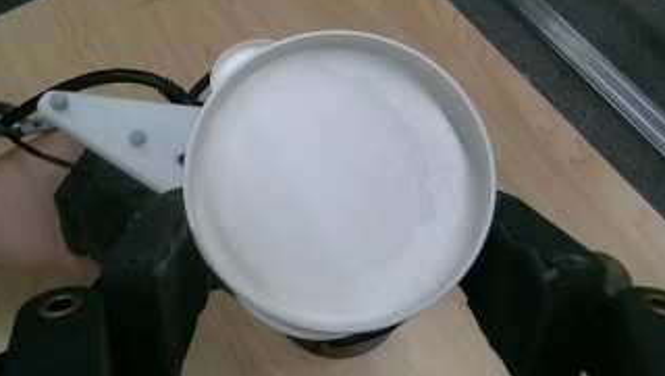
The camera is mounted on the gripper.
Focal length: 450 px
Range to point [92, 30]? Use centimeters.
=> 46.3 cm
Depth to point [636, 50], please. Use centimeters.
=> 130.4 cm
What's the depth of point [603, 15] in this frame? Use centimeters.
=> 134.9 cm
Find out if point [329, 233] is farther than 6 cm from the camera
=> yep
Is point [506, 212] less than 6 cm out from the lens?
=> nope
